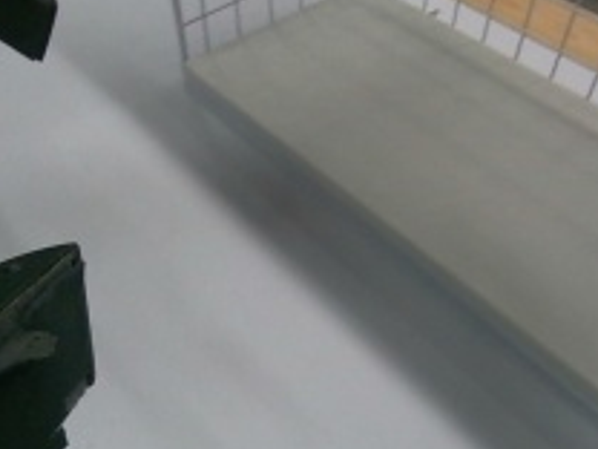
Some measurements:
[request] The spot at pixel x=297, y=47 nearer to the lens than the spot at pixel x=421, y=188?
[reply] nope
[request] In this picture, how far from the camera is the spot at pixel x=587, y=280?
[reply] about 26.4 centimetres
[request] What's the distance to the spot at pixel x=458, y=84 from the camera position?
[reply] about 35.5 centimetres
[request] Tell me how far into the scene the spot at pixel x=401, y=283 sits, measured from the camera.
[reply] about 28.3 centimetres
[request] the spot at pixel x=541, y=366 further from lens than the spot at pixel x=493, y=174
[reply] nope
